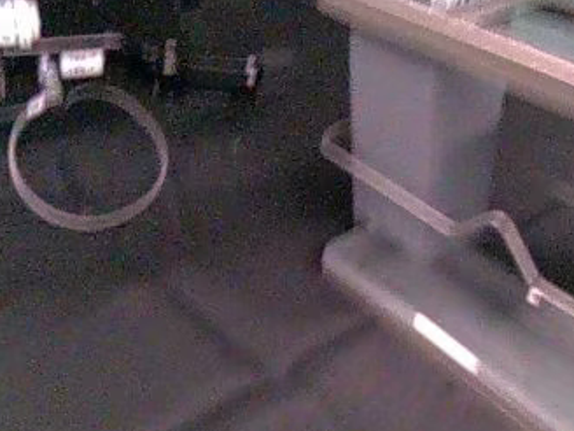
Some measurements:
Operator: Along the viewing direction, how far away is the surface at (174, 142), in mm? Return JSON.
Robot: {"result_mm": 523}
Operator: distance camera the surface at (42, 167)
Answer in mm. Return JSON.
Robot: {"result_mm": 511}
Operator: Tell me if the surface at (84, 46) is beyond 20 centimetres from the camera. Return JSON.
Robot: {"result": true}
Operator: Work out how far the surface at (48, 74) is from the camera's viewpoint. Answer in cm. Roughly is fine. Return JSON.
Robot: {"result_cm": 37}
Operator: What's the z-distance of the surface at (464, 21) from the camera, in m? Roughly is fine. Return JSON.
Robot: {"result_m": 0.25}
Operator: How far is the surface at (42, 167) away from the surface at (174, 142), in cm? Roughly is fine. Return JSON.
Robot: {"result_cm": 9}
